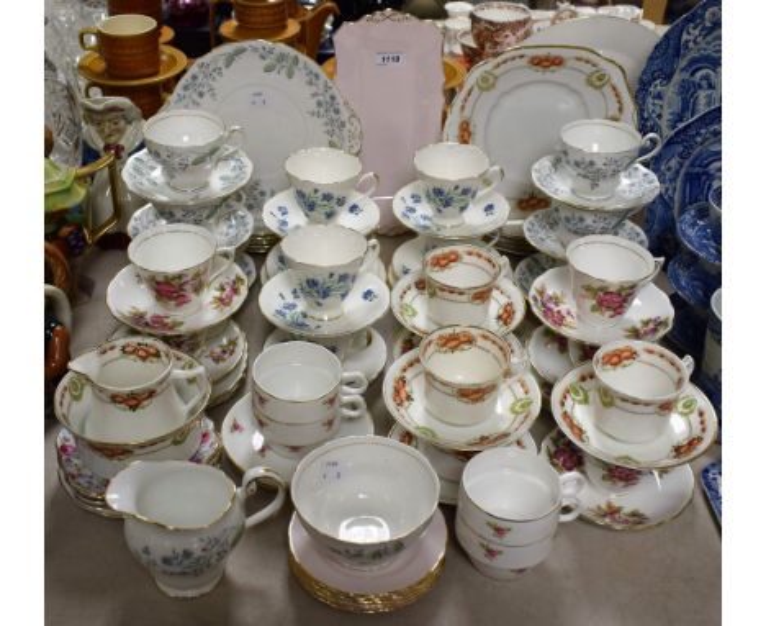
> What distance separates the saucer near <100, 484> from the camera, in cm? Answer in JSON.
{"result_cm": 125.2}
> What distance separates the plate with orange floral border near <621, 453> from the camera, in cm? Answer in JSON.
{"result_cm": 124.0}
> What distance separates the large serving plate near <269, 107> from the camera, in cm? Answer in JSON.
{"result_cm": 153.5}
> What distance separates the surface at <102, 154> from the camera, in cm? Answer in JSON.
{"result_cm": 153.6}
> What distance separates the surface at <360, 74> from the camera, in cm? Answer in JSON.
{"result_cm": 153.1}
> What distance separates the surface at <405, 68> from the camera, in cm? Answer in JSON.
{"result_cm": 152.8}
